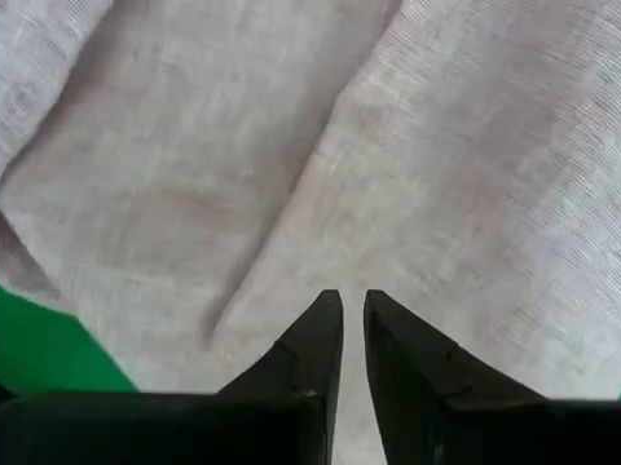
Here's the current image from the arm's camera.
Prompt: Taking depth into account, what's the distance between point column 291, row 187 and point column 450, row 239? No need to be exact. Spell it out.
Response: Sixty-four millimetres

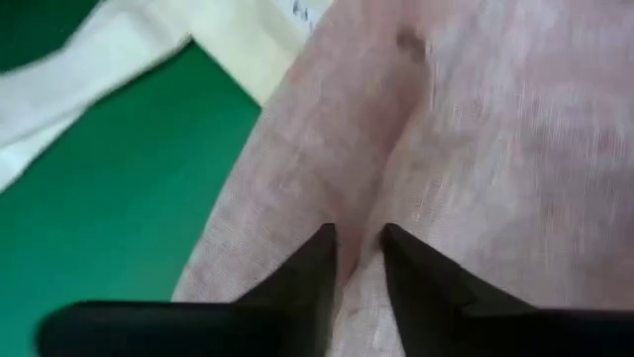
Prompt: Taking depth into account, what's the distance between point column 411, row 57 and point column 72, row 168? No need to be exact. Spell it out.
Response: One hundred forty-nine millimetres

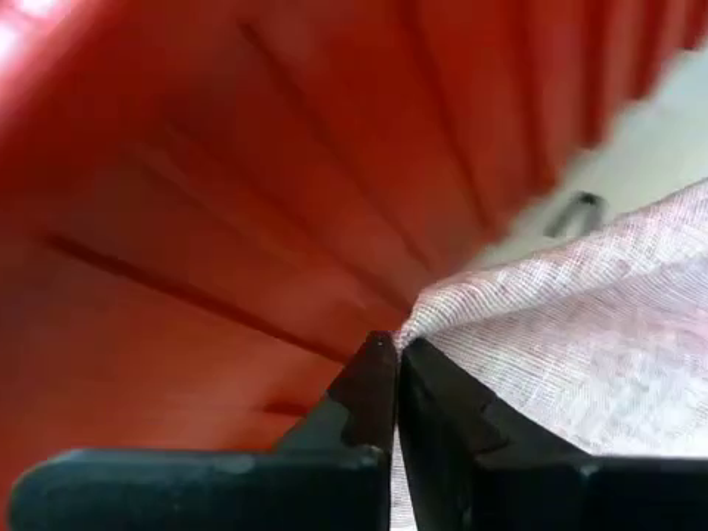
Prompt: Taking depth into account, what's the distance between point column 397, row 114 and point column 189, row 204? No need to be exact. Spell it out.
Response: Fifty-seven millimetres

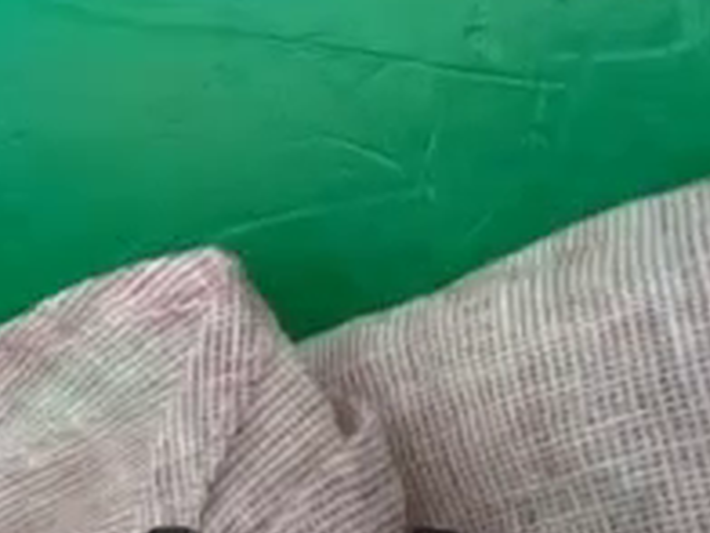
Prompt: Taking depth into account, what's the distance between point column 59, row 349 and point column 447, row 473? No need to be exact. Spell it out.
Response: Forty-two millimetres

